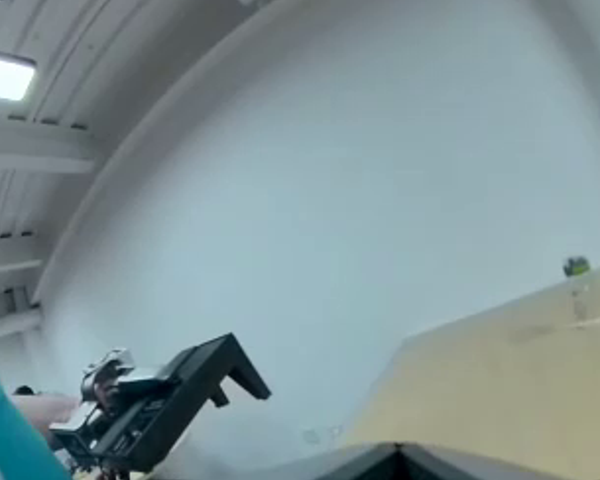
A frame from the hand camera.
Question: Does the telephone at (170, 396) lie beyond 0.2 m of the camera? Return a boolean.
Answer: True

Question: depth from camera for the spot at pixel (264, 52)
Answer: 1.54 m

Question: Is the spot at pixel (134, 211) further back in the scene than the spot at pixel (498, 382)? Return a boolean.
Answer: True

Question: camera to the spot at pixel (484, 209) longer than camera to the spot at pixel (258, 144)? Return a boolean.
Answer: False

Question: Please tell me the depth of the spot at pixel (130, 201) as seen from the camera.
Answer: 2.09 m

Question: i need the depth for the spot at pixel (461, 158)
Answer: 1.05 m

